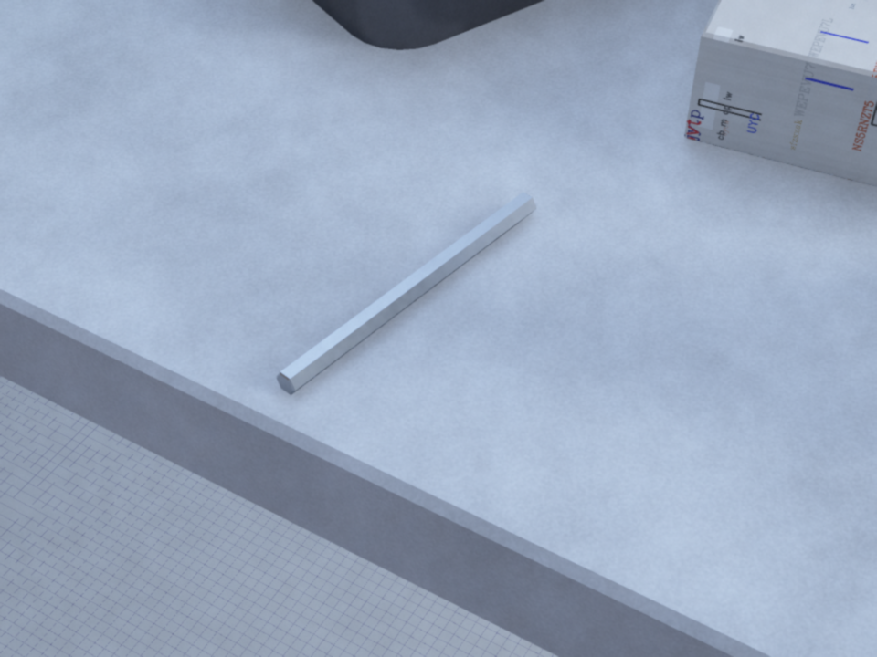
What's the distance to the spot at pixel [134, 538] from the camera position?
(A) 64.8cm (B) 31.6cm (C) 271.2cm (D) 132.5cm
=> (D)
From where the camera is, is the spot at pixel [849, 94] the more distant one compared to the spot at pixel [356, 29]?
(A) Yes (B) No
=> (B)
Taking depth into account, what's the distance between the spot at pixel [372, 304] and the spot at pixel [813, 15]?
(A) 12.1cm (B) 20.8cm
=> (A)
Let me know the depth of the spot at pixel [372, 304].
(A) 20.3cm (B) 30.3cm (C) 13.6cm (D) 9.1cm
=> (B)
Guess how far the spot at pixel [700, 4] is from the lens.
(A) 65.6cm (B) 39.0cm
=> (B)
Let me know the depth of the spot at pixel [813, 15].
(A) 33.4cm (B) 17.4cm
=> (A)
